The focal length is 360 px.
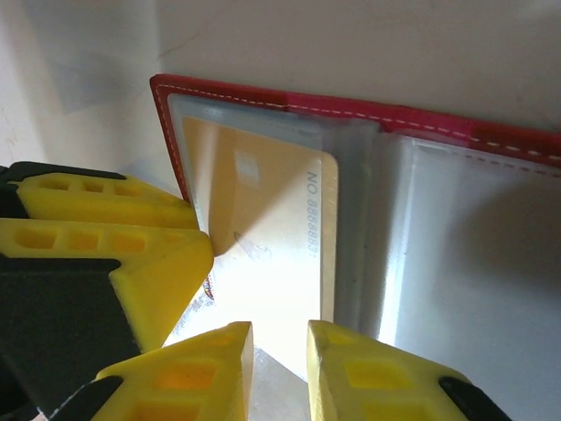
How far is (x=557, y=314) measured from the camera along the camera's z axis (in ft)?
0.22

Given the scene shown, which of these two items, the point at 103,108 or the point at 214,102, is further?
the point at 103,108

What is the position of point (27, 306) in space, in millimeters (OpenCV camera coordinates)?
(-64, 24, 89)

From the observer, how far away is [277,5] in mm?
81

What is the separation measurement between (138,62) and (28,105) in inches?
6.76

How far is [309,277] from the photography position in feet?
0.32

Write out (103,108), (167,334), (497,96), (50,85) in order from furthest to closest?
(50,85)
(103,108)
(167,334)
(497,96)

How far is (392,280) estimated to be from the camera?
91 mm

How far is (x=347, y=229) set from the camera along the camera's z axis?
0.09 meters

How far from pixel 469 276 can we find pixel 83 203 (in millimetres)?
120

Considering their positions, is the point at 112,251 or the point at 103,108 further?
the point at 103,108

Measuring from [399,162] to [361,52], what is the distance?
0.02 m

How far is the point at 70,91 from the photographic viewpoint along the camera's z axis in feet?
0.61

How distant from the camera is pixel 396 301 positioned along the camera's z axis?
9.3 centimetres

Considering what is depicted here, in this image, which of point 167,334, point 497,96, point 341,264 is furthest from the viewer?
point 167,334

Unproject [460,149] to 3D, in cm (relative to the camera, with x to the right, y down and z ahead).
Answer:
(3.4, -1.1, 6.7)

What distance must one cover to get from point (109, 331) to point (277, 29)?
93 millimetres

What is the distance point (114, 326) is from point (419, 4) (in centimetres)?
10.7

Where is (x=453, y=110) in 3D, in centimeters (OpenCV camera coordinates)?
(3.2, -1.8, 6.6)

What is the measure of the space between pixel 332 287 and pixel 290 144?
39 millimetres

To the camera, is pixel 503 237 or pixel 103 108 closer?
pixel 503 237

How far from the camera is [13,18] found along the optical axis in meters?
0.19

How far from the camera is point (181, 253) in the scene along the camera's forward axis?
0.377 feet
